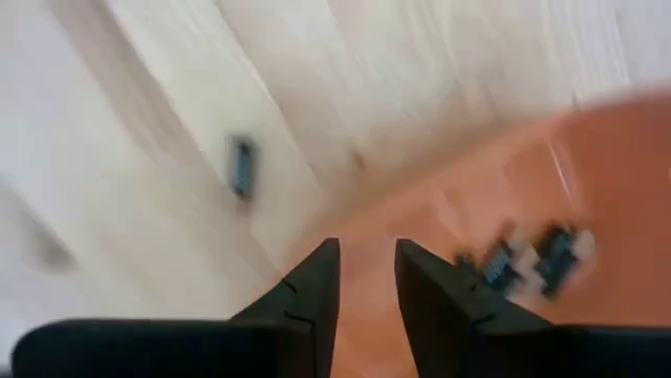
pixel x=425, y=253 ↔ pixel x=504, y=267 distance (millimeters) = 136
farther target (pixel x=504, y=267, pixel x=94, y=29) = pixel x=504, y=267
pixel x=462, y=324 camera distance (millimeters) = 62
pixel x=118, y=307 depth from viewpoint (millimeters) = 191
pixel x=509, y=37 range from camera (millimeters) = 179
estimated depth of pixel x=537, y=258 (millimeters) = 202
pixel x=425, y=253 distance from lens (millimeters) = 92
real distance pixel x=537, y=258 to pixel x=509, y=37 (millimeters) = 127
